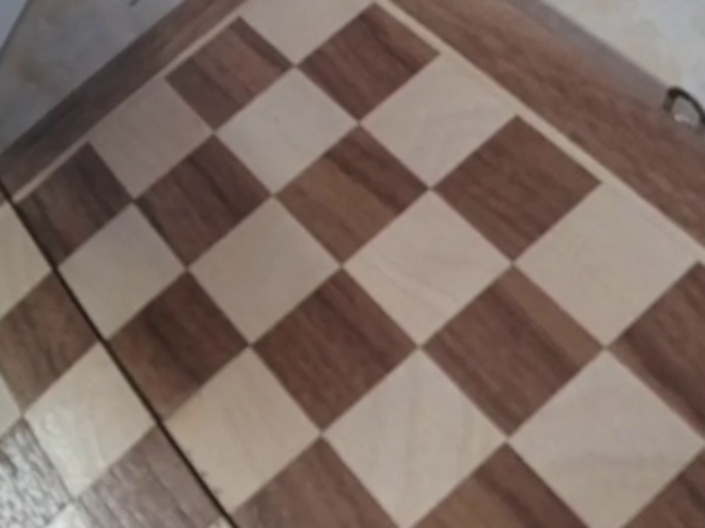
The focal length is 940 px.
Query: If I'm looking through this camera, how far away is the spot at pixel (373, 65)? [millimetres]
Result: 257 mm.
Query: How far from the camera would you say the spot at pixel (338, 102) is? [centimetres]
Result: 25.5 cm.
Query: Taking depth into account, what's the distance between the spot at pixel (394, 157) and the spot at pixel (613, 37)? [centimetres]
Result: 8.1 cm.
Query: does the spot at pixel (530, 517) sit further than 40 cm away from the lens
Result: No.
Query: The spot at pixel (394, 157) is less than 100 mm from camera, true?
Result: No.
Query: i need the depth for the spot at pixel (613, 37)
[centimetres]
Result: 26.8 cm.
